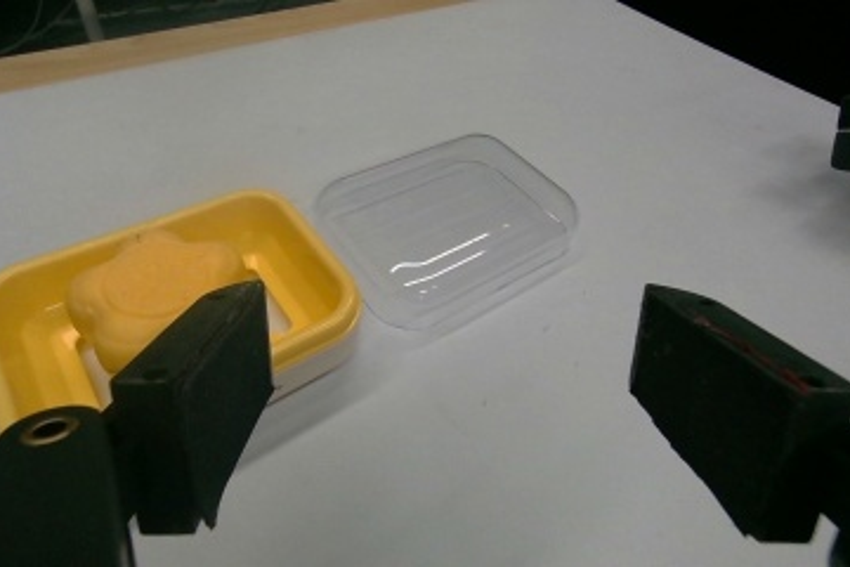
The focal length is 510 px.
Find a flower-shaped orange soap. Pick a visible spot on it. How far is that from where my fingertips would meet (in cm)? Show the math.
Where the fingertips would meet: pixel (445, 317), depth ≈ 11.4 cm
Flower-shaped orange soap: pixel (131, 291), depth ≈ 18.2 cm
Forward = object depth - fingertip depth = 18.2 - 11.4 = 6.8 cm
Right of the fingertips ≈ -10.6 cm
Down from the fingertips ≈ -0.5 cm
Total distance = √(forward² + right² + down²) = √(6.8² + (-10.6)² + (-0.5)²) = 12.6 cm
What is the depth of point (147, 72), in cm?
36.2
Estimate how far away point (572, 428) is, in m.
0.22
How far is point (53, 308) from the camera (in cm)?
20.8
